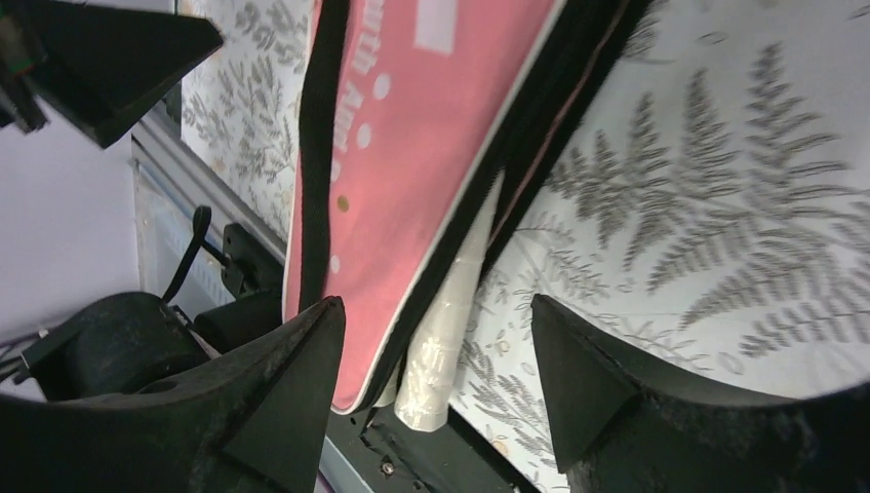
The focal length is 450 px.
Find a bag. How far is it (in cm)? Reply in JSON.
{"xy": [451, 86], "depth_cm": 17.1}
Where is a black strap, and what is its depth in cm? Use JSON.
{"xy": [324, 62], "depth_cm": 21.6}
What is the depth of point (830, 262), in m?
0.140
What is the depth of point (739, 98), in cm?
14.4
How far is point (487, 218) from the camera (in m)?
0.190
